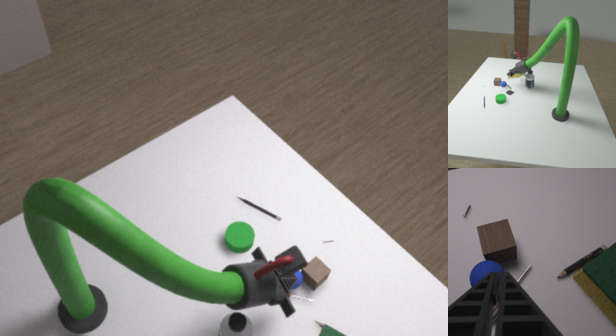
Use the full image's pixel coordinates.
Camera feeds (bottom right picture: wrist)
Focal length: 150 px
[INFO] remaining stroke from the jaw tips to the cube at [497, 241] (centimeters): 7.1
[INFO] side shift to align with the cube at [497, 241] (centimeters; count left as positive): 0.8
